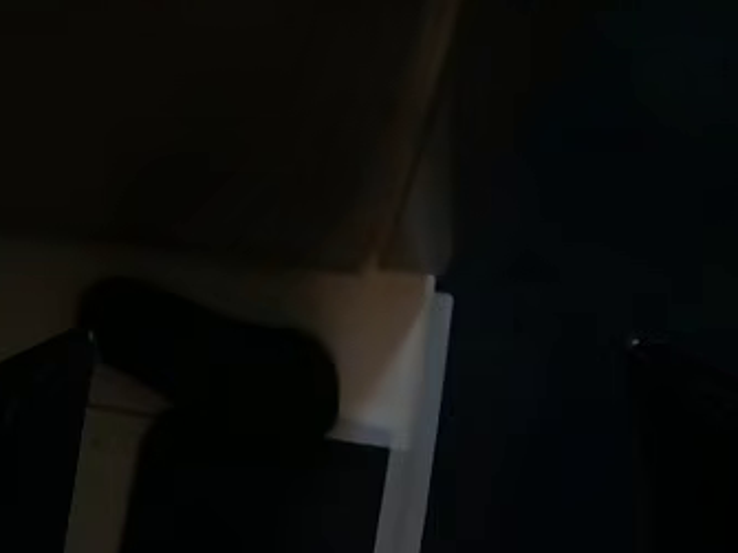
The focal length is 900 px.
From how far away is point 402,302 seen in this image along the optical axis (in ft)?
2.122

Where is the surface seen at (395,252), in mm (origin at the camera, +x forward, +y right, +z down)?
(588, 16, -16)

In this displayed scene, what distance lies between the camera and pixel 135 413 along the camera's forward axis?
0.620 metres

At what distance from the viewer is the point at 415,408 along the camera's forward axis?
63.0 cm

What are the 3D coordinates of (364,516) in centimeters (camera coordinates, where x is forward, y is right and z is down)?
(61.1, -0.4, 16.1)

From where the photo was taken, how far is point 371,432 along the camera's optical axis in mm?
624

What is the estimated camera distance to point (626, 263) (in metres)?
0.663

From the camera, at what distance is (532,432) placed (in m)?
0.629

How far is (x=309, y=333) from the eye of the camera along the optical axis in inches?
25.06

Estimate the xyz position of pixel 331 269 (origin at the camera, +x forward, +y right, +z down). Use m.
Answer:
(0.640, -0.027, -0.005)

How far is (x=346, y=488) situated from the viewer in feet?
2.019

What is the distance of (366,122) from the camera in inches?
15.87

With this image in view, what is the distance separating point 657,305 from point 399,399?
7.68 inches
